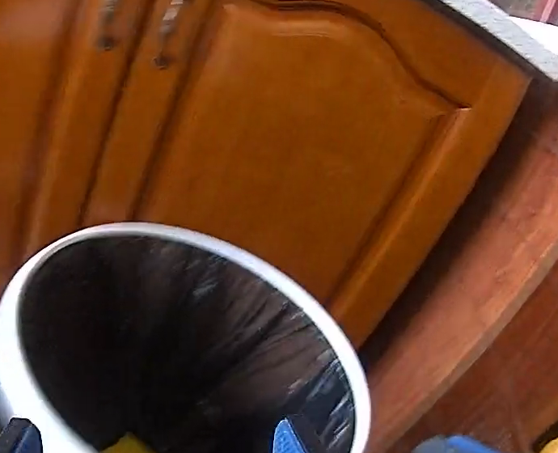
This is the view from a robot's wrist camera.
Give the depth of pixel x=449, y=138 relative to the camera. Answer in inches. 22.6 in.
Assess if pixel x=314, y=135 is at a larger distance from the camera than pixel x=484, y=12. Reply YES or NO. YES.
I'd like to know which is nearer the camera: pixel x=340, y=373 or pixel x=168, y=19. Pixel x=340, y=373.
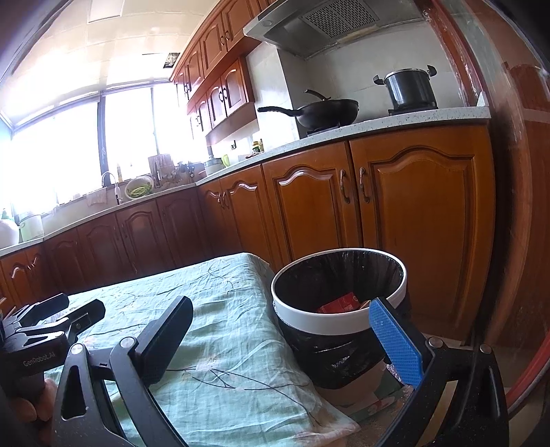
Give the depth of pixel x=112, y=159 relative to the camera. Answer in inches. 61.0 in.
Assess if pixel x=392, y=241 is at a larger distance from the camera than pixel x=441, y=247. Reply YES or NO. YES.
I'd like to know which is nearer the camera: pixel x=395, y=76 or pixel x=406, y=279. Pixel x=406, y=279.
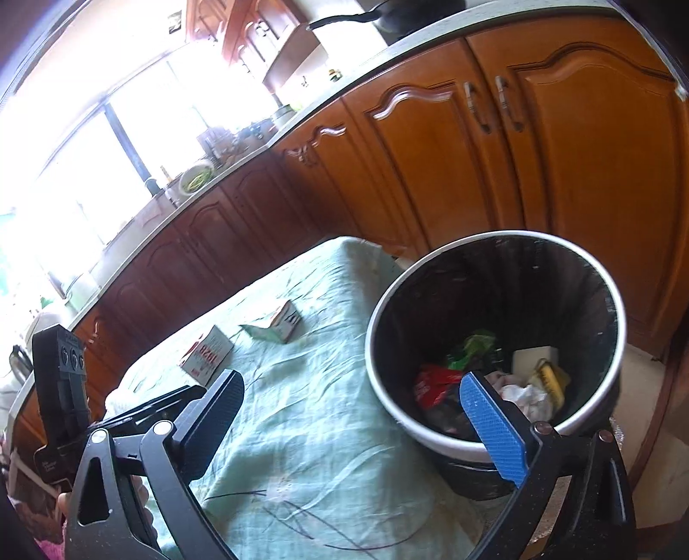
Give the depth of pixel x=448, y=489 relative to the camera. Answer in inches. 6.6 in.
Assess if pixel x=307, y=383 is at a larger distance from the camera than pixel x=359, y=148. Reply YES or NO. NO.
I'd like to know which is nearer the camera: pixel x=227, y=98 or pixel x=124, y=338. Pixel x=124, y=338.
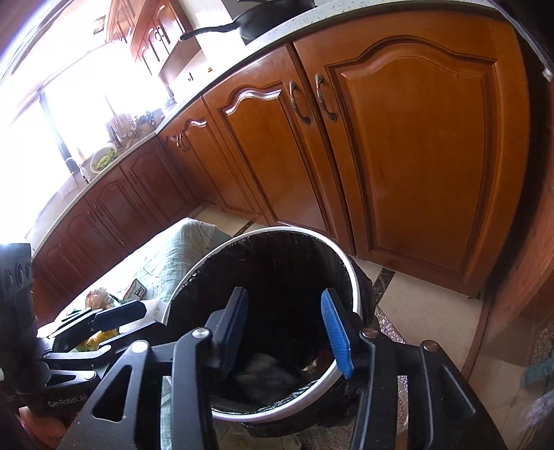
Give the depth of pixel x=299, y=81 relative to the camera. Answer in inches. 14.2 in.
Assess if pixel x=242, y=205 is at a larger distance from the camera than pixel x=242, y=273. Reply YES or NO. YES.
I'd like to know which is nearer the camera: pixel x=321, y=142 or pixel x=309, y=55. Pixel x=309, y=55.
